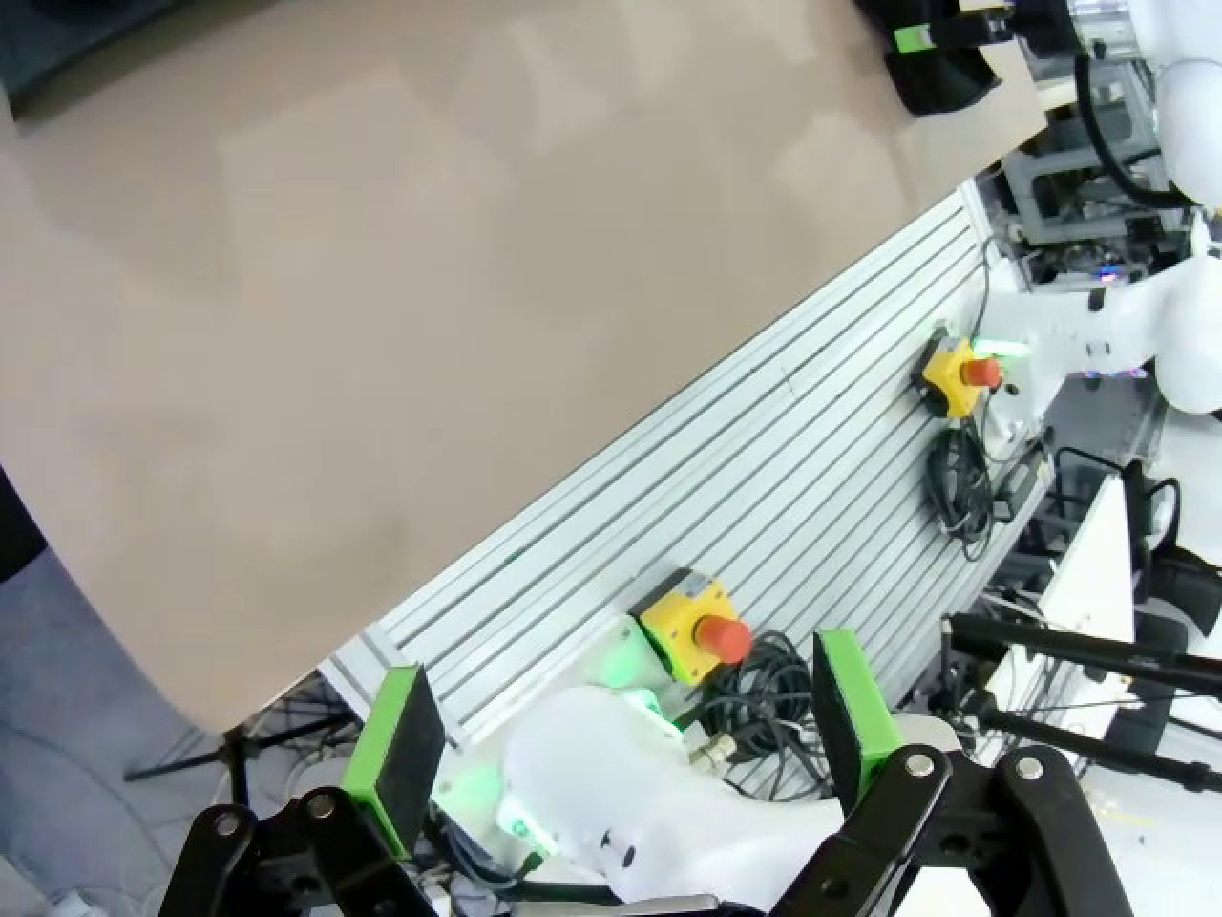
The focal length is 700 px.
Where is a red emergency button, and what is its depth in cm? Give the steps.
Location: (722, 639)
Opposite edges: (695, 629), (749, 647)
Apparent size = √((749 - 695)² + (647 - 629)²) = 57 px
True size ≈ 5.0 cm
Depth = focal length · true size / apparent size = 700 · 5.0 / 57 = 61.4 cm
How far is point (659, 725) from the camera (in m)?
0.566
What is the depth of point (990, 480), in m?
0.929
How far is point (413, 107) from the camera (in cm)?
36.3
